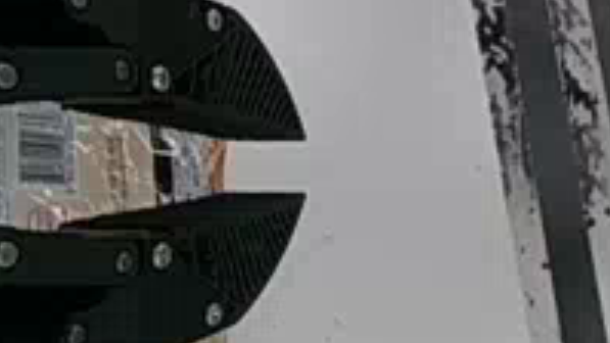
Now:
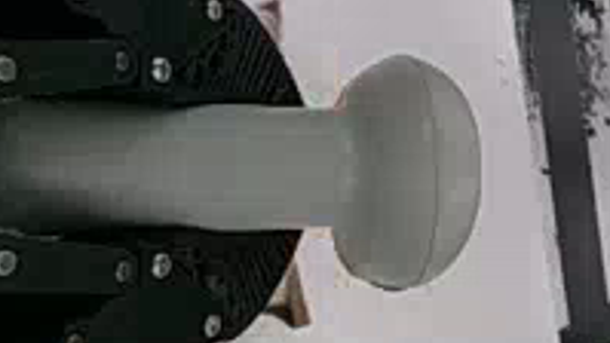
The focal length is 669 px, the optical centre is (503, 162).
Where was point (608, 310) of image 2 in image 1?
out of view
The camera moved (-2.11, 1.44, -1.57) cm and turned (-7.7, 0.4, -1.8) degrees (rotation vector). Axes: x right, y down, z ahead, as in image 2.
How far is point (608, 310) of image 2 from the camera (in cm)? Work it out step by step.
Match in image 1: out of view, so can't triangulate
Depth: about 245.2 cm
